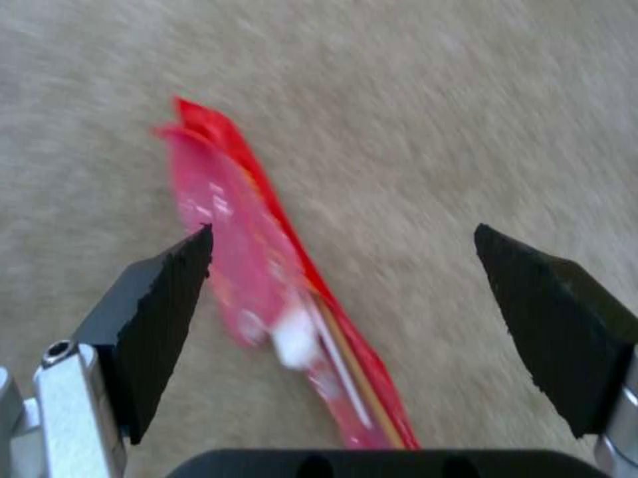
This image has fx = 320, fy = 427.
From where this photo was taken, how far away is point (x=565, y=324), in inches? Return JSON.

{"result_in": 3.2}

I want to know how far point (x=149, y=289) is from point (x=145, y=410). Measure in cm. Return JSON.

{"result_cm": 2.2}

